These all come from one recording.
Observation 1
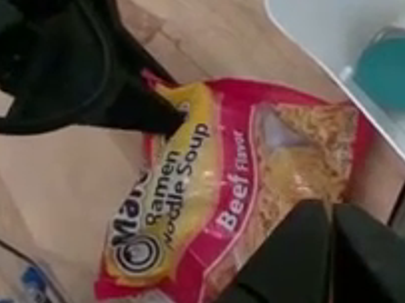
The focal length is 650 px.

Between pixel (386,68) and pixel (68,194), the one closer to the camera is pixel (386,68).
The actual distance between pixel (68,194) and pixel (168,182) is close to 16.8 centimeters.
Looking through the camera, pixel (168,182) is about 30.3 centimeters away.
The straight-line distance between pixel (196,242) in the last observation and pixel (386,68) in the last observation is 12.2 centimeters.
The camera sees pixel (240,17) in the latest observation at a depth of 40.8 centimeters.
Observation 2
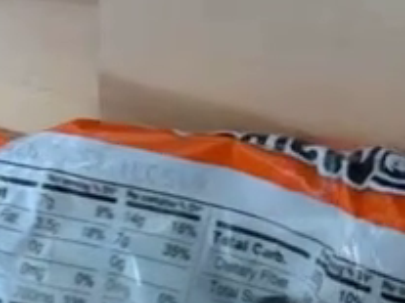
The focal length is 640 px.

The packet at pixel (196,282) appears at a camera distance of 10.7 centimeters.
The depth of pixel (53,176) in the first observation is 47.1 centimeters.
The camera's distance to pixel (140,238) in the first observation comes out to 31.0 centimeters.
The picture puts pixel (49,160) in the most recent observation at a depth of 12.2 centimeters.
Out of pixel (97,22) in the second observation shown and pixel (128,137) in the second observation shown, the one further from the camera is pixel (97,22) in the second observation shown.
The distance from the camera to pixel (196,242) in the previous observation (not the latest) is 30.0 centimeters.
